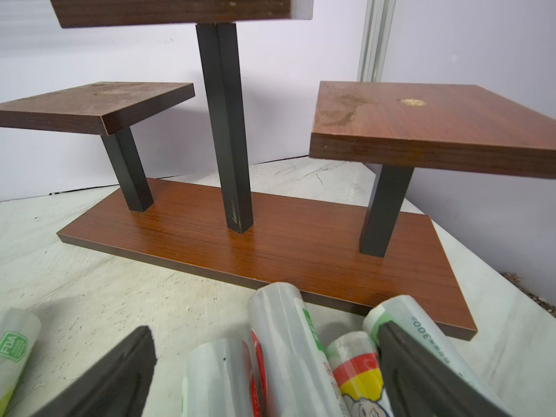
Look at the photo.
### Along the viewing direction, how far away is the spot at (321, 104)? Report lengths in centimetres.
Approximately 18.9 centimetres.

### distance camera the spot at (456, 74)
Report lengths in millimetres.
Estimated at 312 millimetres.

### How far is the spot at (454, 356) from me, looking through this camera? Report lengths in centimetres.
Maybe 16.3 centimetres.

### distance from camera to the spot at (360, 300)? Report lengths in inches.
Roughly 9.0 inches from the viewpoint.

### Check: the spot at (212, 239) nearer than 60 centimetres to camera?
yes

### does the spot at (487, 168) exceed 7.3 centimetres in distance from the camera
yes

